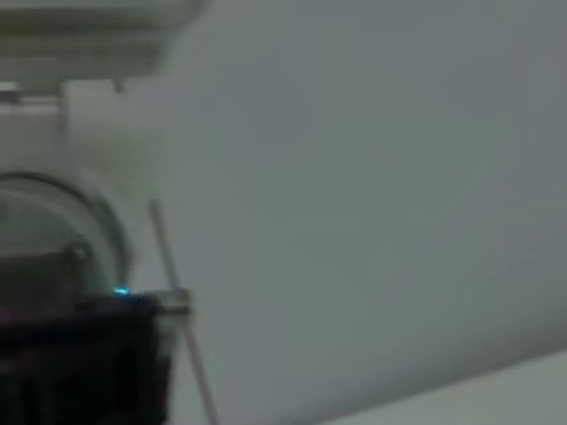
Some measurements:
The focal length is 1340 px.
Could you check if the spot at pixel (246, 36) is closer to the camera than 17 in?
no

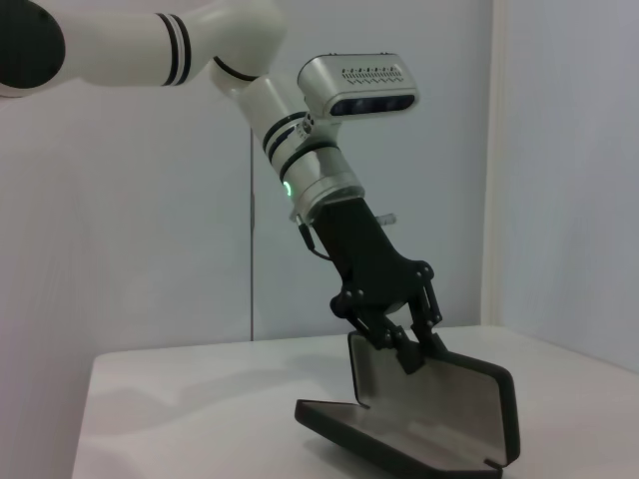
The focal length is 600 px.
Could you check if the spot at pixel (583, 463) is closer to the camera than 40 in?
yes

